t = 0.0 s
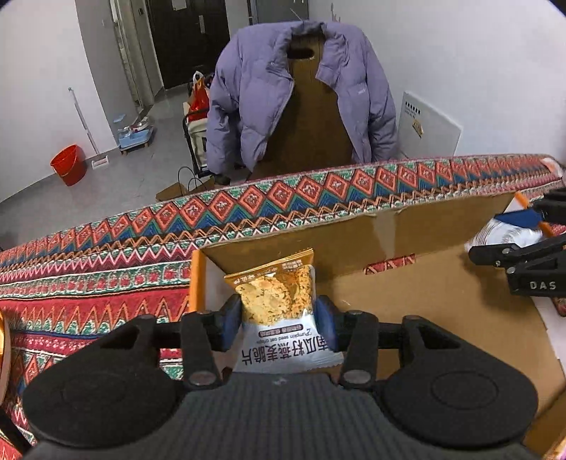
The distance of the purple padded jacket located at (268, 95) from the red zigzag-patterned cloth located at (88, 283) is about 744 mm.
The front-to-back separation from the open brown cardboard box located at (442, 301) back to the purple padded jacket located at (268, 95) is 554 mm.
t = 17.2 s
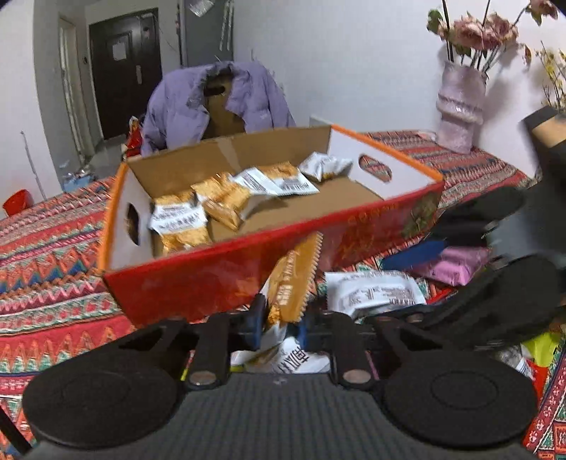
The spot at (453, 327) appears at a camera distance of 110 mm.
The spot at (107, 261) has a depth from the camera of 149 mm.
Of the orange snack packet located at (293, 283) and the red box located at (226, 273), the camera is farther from the red box.
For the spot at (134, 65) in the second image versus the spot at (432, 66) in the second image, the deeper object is the spot at (134, 65) in the second image.
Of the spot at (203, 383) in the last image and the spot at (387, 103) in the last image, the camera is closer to the spot at (203, 383) in the last image.
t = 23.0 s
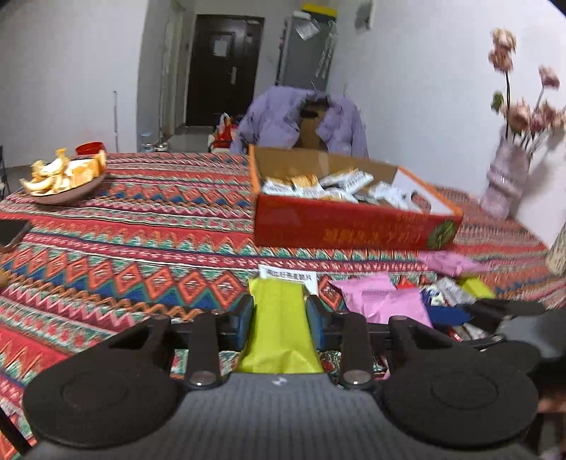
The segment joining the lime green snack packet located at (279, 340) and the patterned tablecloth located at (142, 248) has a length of 236 mm.
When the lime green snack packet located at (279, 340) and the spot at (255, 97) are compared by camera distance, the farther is the spot at (255, 97).
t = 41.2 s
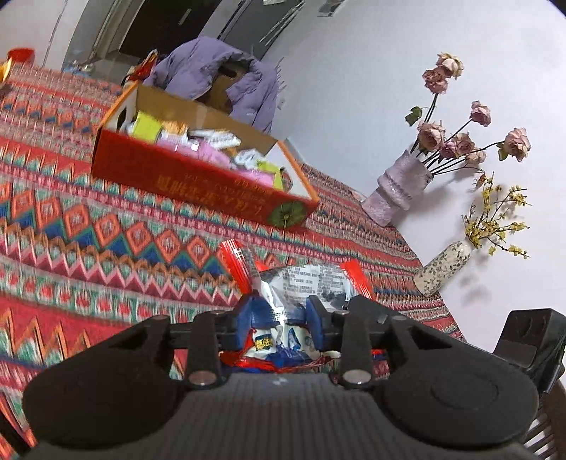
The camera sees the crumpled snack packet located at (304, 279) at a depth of 166 mm.
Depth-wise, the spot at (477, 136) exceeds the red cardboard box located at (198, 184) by 318 mm.
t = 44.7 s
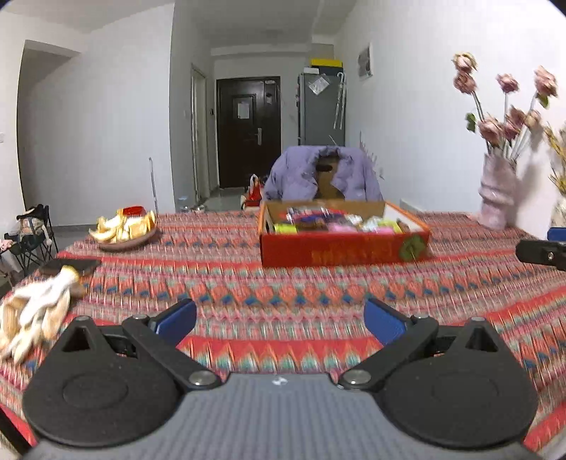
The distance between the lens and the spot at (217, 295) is 387 mm.
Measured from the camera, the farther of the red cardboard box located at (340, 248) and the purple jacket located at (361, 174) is the purple jacket.
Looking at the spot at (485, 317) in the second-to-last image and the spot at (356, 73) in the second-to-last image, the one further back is the spot at (356, 73) in the second-to-last image.
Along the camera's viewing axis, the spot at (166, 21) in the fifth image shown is 1995 mm out.
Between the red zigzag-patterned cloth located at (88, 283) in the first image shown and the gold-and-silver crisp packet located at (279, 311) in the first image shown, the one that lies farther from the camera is the red zigzag-patterned cloth.
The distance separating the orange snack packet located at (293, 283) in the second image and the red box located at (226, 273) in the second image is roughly 61 mm.
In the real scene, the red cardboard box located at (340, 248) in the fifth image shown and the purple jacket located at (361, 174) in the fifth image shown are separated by 996 mm, point to point.
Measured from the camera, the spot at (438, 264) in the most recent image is 466 mm away.
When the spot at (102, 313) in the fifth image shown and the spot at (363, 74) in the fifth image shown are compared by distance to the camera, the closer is the spot at (102, 313) in the fifth image shown.
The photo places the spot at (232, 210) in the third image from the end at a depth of 389 mm.
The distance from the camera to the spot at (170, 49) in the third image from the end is 2739 mm.
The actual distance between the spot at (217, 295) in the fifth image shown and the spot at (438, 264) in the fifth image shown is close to 426 mm.
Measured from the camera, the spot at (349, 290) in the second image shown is 195 mm away.
